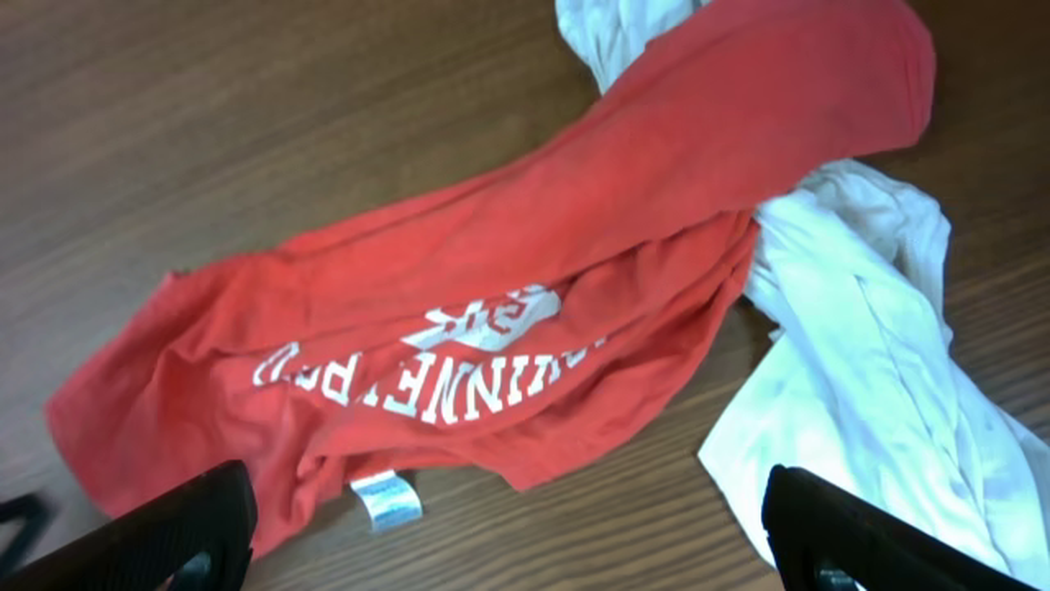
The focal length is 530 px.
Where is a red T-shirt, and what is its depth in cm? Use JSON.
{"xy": [471, 329], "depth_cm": 33.6}
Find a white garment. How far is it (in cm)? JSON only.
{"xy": [858, 407], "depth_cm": 29.9}
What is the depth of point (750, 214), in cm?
30.6
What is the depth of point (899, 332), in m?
0.287
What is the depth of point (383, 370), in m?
0.342
